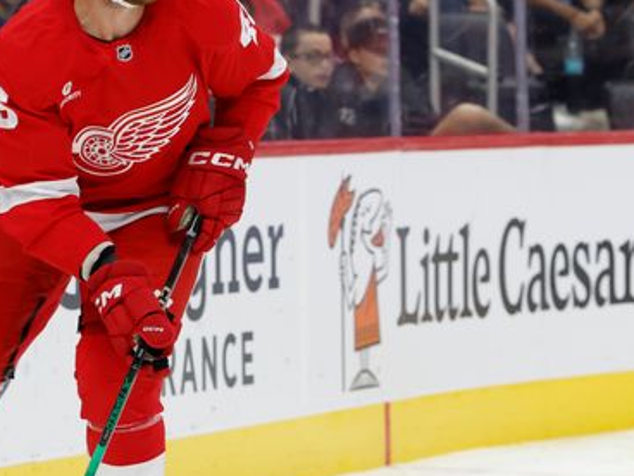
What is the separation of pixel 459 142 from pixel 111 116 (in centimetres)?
550

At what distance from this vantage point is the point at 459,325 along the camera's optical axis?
13331 mm

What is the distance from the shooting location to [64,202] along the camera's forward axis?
7.71m

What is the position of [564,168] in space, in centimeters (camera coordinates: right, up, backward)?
(75, 21, -1392)

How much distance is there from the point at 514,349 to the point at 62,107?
595 cm

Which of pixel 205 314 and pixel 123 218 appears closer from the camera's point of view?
pixel 123 218

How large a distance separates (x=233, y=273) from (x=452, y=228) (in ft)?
5.49

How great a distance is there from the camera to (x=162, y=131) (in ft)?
26.4

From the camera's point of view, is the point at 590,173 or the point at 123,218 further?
the point at 590,173

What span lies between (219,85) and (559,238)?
5.74 m

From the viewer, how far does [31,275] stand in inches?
324

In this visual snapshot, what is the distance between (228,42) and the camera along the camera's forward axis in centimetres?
811

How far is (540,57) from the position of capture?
1407 cm

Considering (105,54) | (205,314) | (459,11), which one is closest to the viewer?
(105,54)

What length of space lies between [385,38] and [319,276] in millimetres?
1103

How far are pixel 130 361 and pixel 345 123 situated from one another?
4779 millimetres

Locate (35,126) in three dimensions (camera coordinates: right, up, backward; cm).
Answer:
(-47, 19, -775)

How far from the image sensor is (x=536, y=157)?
13.8 meters

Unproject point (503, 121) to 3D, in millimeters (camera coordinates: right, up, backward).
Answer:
(559, 348, -13798)

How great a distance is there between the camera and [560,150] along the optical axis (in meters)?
13.9

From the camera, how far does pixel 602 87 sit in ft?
47.1

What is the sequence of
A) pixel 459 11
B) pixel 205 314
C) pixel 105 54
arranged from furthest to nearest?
pixel 459 11 → pixel 205 314 → pixel 105 54

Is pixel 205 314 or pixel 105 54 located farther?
pixel 205 314
